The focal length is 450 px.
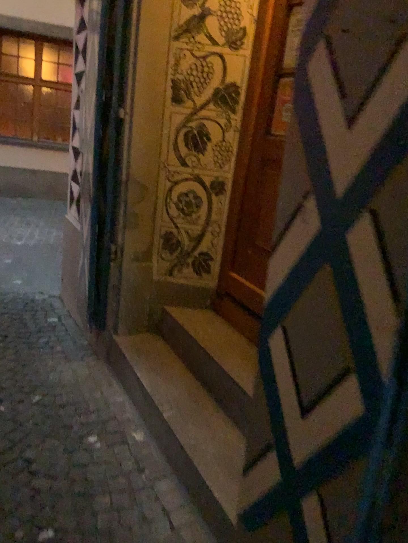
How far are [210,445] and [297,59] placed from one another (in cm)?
146

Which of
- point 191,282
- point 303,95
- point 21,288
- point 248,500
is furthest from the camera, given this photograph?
point 21,288

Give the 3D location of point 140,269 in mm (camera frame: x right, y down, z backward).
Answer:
(-377, 23, -2705)

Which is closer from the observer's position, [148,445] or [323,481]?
[323,481]

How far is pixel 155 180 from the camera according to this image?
254cm

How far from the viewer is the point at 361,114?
2.65 feet

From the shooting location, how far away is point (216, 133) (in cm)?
246

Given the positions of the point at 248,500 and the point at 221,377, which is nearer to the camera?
the point at 248,500

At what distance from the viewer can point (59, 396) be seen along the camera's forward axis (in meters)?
2.38

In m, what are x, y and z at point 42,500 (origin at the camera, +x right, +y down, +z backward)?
(-0.60, 0.89, -1.70)

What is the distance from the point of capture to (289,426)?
1027mm

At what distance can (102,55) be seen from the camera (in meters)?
2.46

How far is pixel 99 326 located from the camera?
8.78ft

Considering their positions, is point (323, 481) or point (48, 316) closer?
point (323, 481)

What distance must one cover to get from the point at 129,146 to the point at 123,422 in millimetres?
1430

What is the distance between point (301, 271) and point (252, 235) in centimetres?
143

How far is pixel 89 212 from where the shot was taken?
2629 mm

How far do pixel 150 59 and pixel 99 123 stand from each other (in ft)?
1.50

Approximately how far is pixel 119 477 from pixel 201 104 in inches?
73.2

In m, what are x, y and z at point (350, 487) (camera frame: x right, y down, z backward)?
(0.30, 0.45, -0.91)

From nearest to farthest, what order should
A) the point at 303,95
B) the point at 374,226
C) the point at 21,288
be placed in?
the point at 374,226, the point at 303,95, the point at 21,288

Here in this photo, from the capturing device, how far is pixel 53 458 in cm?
193

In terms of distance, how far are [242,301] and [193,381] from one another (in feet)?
1.67
